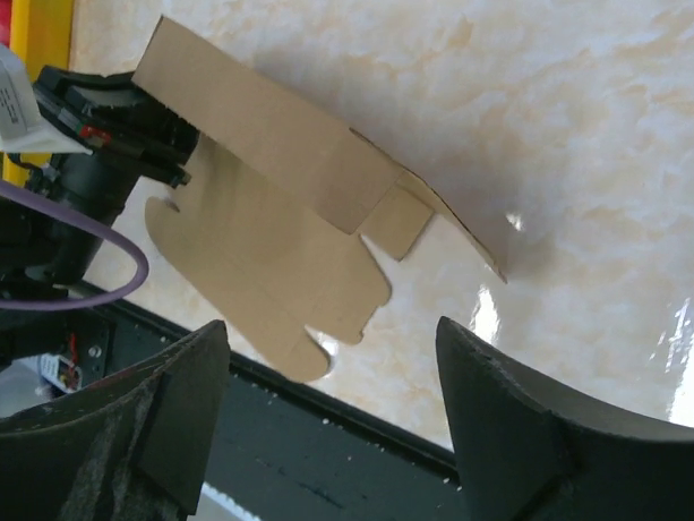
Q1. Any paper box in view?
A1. yes

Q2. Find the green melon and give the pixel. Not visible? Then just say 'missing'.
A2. missing

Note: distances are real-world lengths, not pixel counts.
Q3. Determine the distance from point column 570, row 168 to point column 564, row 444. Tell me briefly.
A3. Best guess: 23.7cm.

